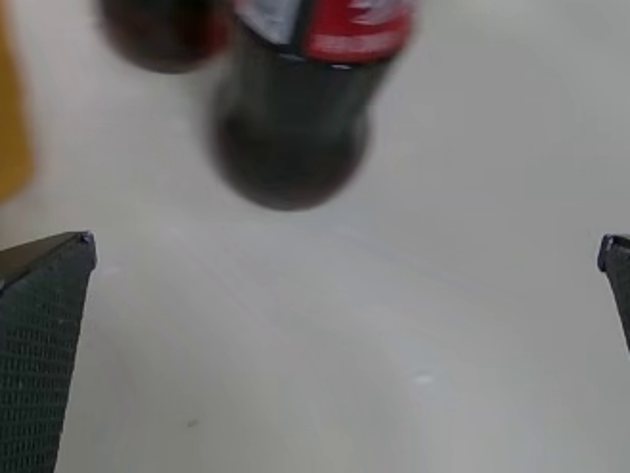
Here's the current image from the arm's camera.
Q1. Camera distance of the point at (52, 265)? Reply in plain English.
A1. The point at (52, 265) is at a depth of 0.088 metres.

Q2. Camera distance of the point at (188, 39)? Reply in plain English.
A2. The point at (188, 39) is at a depth of 0.277 metres.

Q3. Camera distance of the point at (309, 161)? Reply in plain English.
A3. The point at (309, 161) is at a depth of 0.248 metres.

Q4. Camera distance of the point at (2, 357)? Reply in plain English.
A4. The point at (2, 357) is at a depth of 0.072 metres.

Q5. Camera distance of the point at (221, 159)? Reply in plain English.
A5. The point at (221, 159) is at a depth of 0.268 metres.

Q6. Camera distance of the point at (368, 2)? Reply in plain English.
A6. The point at (368, 2) is at a depth of 0.188 metres.

